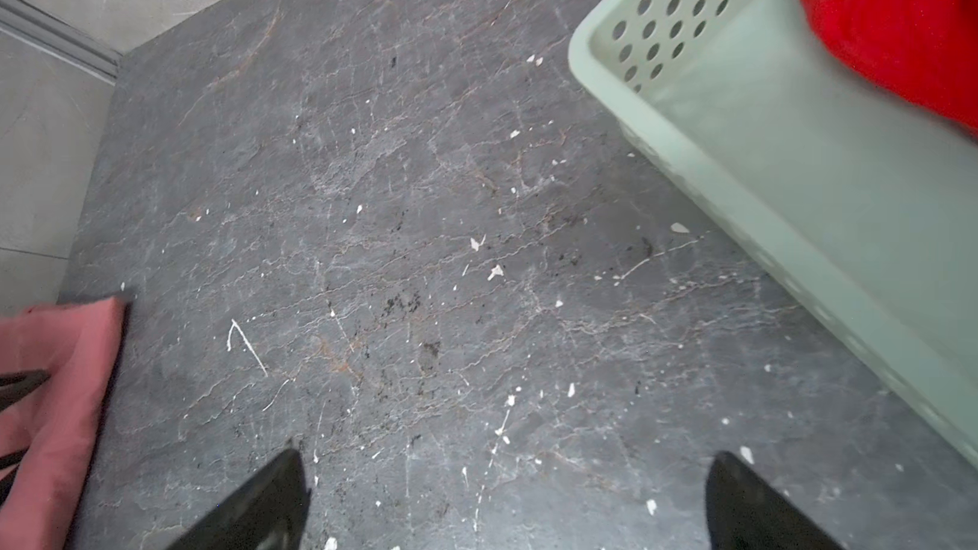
Q1. Which side of the gripper jaws is the pale green basket near <940, 250> on in the image, right or left?
A1. right

Q2. Quick check: if the gripper pushes 7.4 inches straight ahead, do the fingertips stop short of the pale green basket near <940, 250>? Yes or no?
A2. no

